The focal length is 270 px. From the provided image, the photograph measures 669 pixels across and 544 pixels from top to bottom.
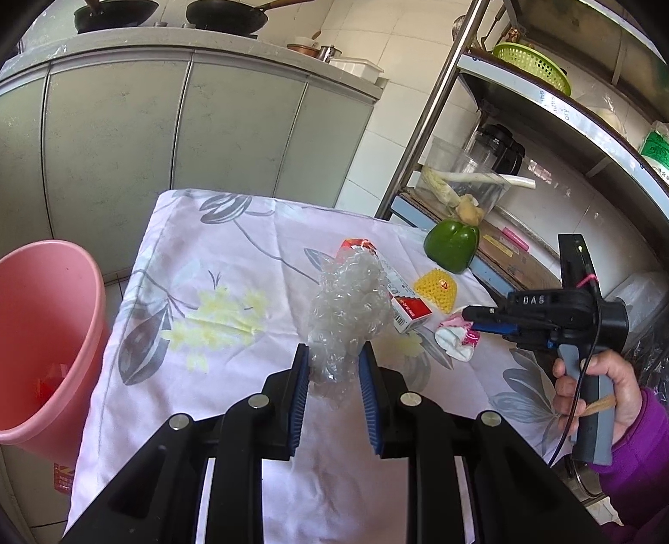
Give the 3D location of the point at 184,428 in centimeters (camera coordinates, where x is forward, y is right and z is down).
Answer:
(6.0, -4.5, 4.6)

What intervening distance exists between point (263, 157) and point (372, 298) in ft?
2.695

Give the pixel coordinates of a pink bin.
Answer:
[43, 337]

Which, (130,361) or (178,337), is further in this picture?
(178,337)

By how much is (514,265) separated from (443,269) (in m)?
0.229

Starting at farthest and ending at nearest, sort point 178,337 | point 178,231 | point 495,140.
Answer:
point 495,140 → point 178,231 → point 178,337

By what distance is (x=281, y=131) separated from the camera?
0.791 metres

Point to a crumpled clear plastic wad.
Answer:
(350, 310)

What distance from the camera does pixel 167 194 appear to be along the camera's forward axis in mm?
308

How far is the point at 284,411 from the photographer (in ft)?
0.249

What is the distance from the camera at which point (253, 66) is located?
55.9cm

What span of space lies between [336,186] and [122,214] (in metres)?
0.886

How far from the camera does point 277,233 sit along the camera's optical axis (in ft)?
1.097

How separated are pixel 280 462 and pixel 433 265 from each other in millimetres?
375

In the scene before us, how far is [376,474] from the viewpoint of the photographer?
14.4cm

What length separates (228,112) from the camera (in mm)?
618

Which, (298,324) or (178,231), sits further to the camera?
(178,231)

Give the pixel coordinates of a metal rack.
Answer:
(567,112)

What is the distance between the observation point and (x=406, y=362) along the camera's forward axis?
0.793ft

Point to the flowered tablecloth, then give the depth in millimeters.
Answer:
(233, 268), 260 millimeters

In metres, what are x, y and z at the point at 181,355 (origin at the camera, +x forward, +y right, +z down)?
(0.166, -0.114, 0.060)
